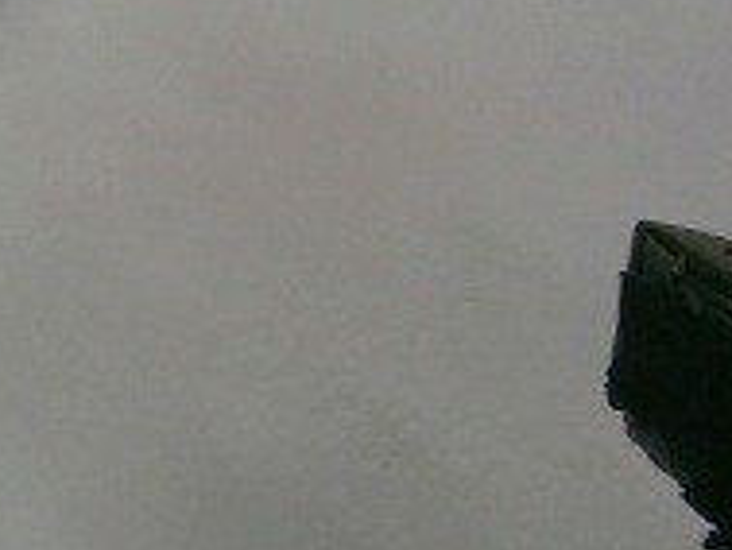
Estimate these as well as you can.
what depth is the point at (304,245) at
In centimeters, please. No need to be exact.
19
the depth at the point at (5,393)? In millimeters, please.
166
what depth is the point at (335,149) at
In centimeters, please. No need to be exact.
21
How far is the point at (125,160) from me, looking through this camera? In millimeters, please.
197
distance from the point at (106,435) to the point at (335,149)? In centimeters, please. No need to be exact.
9
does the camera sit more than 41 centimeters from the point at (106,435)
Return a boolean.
false
